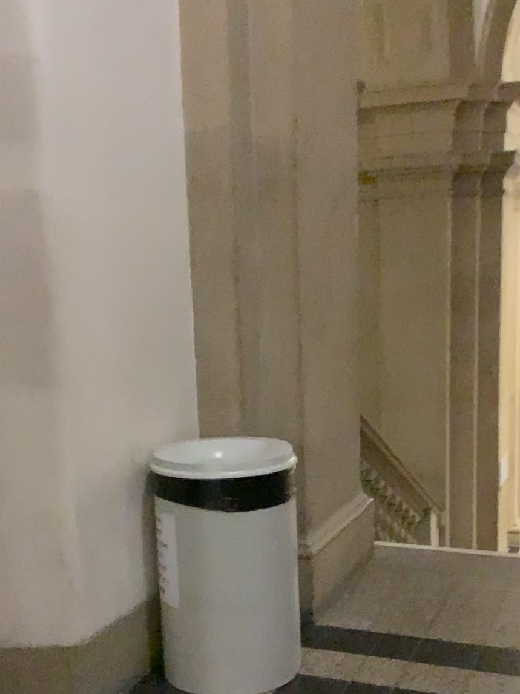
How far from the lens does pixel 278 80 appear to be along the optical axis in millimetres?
3283

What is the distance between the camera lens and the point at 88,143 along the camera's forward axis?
2.72m

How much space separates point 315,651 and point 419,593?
69 cm

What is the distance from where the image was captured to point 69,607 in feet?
8.87

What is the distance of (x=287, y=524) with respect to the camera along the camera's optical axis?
2.95m

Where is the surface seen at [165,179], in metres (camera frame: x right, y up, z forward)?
(-0.31, 0.54, 3.18)

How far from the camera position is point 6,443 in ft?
8.73

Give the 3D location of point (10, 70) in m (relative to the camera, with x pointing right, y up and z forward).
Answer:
(-0.64, 0.71, 2.55)

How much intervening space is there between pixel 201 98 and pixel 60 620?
1708 mm

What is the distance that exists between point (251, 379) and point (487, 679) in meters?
1.27

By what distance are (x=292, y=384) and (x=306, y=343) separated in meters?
0.17

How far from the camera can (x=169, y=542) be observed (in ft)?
9.56

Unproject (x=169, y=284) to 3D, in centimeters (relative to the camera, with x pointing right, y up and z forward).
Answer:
(-30, 21, 321)

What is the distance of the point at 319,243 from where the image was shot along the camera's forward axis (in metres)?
3.61

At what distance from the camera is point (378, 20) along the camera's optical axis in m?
4.17

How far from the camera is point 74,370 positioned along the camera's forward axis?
8.75 feet
